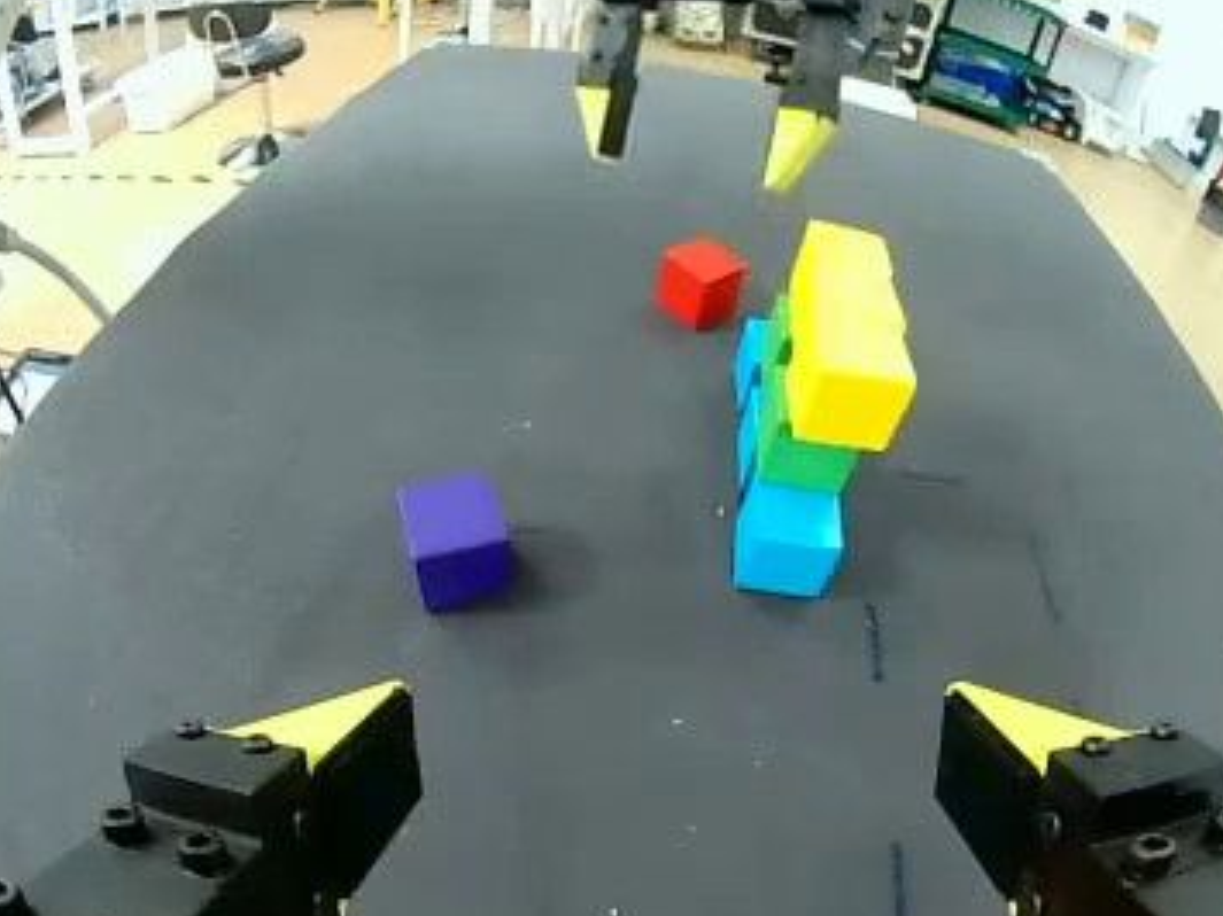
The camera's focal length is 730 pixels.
If a robot mixed up left and right and fetched what it thought was the right one of the red cube @ (x=701, y=277) and the purple cube @ (x=456, y=525) in this image, which would it bring, the red cube @ (x=701, y=277) or the purple cube @ (x=456, y=525)? the purple cube
If a robot asked for the item further left, in the camera's view, chose wrongly, which did it take, the purple cube @ (x=456, y=525) or the red cube @ (x=701, y=277)? the red cube
With only the camera's flash lighting them and equally reflective surfaces, which should I tell someone will look brighter, the purple cube @ (x=456, y=525) or the red cube @ (x=701, y=277)? the purple cube
If you convert top-origin pixel y to y-up coordinates using y' = height - y, which has the smaller y', the purple cube @ (x=456, y=525) or the red cube @ (x=701, y=277)? the purple cube
